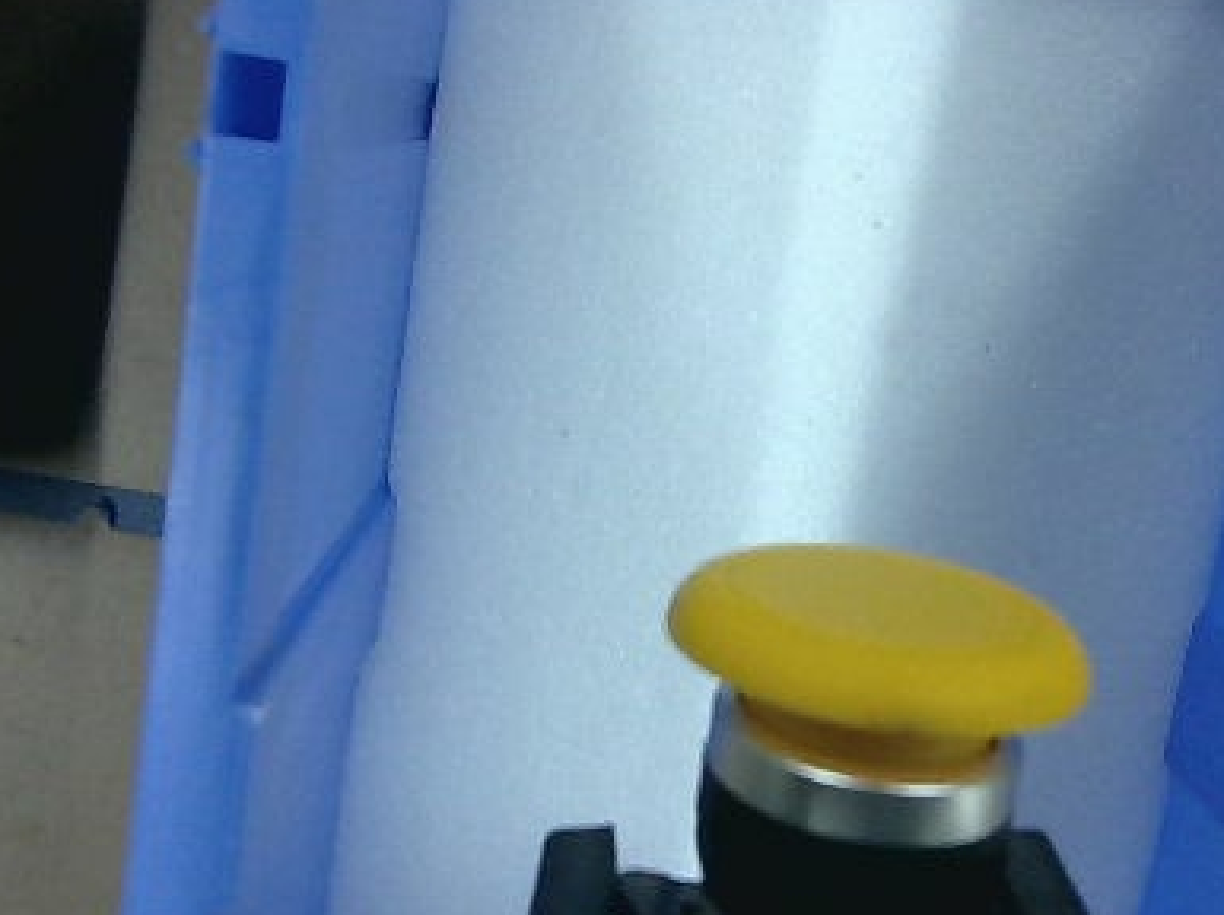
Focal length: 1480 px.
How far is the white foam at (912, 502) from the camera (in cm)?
30.7
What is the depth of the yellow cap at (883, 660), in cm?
15.0
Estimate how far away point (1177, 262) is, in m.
0.300
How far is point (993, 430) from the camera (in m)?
0.305
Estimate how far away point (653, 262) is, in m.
0.297
